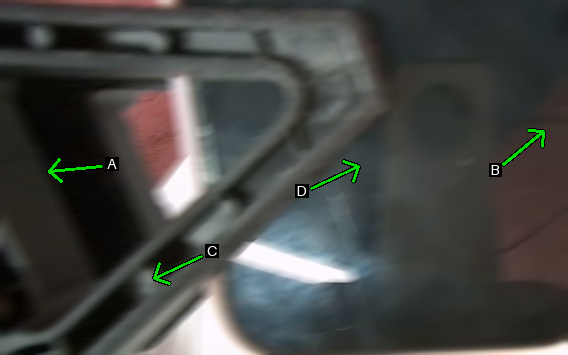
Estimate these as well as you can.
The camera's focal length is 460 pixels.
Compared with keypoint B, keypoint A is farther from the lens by 3.0 centimeters.
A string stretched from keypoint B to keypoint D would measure 3.2 centimeters.
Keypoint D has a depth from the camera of 7.8 centimeters.
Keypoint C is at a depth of 7.8 centimeters.
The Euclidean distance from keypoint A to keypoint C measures 3.2 centimeters.
